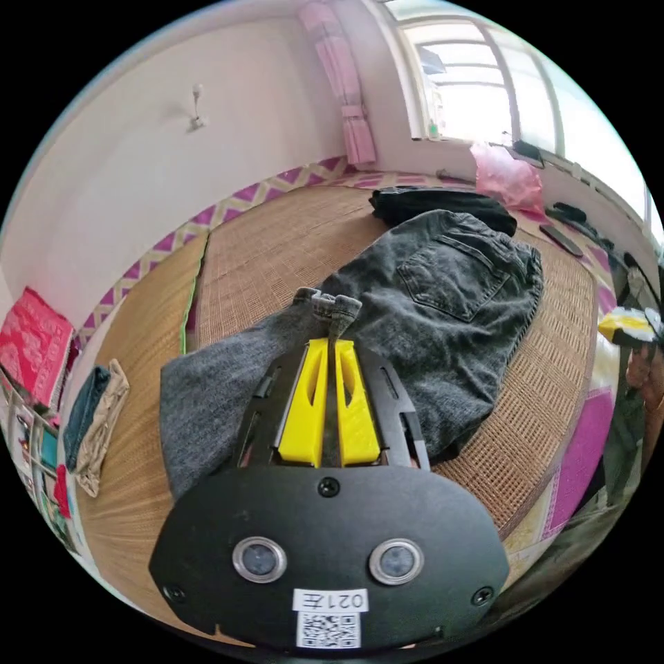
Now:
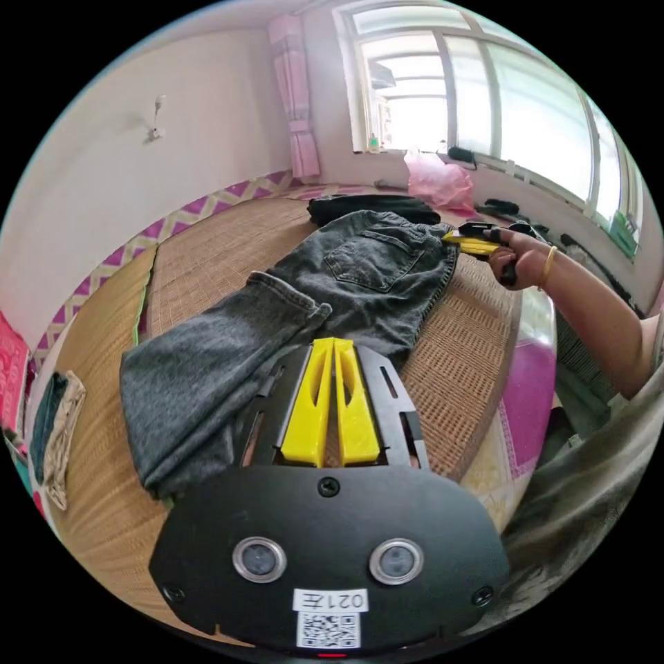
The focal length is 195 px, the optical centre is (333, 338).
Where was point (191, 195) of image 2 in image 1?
[241, 183]
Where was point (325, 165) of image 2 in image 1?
[381, 152]
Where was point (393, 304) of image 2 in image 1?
[477, 340]
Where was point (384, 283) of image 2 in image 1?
[467, 310]
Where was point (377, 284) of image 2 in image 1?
[459, 311]
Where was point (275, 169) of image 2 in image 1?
[329, 155]
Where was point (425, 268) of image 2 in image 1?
[509, 297]
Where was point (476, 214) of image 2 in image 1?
[546, 219]
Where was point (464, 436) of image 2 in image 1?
[518, 501]
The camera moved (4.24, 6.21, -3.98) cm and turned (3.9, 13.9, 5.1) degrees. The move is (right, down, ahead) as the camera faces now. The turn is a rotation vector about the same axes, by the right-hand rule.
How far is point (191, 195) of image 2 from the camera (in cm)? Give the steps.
Same point in image 1: (241, 183)
Lens distortion: too large to triangulate
Estimated depth: about 125.0 cm
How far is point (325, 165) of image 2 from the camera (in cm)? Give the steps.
Same point in image 1: (381, 152)
Lens distortion: too large to triangulate
Estimated depth: about 151.9 cm
